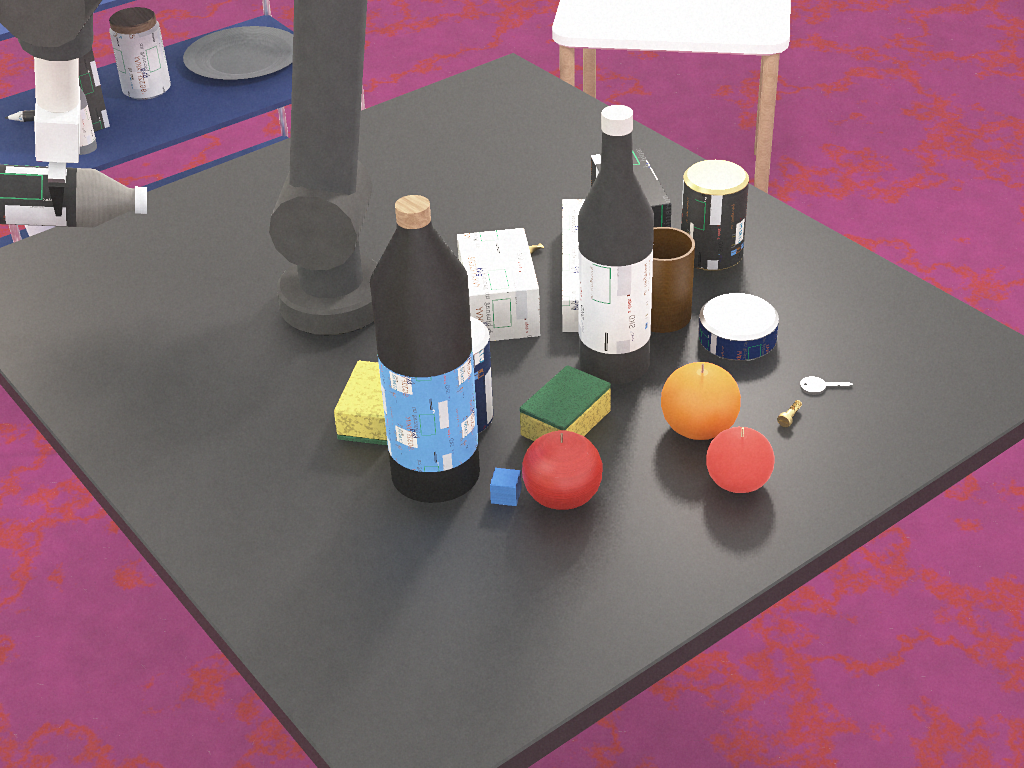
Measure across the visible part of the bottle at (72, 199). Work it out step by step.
True size ~ 6.3 cm
Endpoints: (72, 226), (74, 168)
Apparent size = sqrt((74 - 72)**2 + (226 - 168)**2) = 58 px
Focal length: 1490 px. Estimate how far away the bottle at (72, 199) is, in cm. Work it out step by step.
Depth = focal length * true size / apparent size = 1490 * 6.3 / 58 = 161.8 cm
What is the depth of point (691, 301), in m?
1.65
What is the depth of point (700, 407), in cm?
145.9
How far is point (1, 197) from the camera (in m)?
1.61
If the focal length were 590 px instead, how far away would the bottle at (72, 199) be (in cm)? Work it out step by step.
Depth = focal length * true size / apparent size = 590 * 6.3 / 58 = 64.1 cm
